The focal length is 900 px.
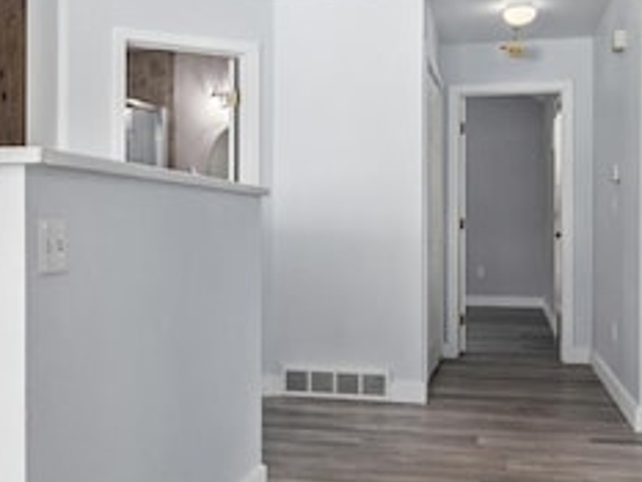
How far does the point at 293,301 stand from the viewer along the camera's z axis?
5383 mm

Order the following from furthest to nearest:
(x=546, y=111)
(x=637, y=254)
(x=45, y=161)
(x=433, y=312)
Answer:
(x=546, y=111)
(x=433, y=312)
(x=637, y=254)
(x=45, y=161)

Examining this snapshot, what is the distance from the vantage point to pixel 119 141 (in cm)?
489

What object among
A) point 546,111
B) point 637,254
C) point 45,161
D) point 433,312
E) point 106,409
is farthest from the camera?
point 546,111

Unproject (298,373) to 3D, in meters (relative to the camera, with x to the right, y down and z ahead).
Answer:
(-0.14, 0.77, 5.38)

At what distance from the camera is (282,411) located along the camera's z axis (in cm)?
490

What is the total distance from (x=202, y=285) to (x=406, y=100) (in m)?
2.79

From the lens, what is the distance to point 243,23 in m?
5.25

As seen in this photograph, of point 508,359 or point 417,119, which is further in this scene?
point 508,359

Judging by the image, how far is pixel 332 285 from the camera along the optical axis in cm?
534

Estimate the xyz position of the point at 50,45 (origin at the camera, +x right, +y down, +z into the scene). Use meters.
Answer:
(-1.44, -1.04, 4.67)

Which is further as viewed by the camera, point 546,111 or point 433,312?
point 546,111

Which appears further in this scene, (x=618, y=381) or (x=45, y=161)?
(x=618, y=381)

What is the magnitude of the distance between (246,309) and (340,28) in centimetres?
260

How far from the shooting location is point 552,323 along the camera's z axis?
871 centimetres

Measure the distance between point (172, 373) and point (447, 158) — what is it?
15.2ft

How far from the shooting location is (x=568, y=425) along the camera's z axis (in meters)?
4.69

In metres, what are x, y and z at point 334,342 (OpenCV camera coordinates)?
(0.07, 0.59, 5.35)

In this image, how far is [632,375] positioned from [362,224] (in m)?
1.63

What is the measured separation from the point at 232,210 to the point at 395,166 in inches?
94.0

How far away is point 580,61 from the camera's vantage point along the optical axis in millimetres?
6723

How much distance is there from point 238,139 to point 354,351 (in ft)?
4.66

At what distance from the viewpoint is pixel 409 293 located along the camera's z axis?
523 cm
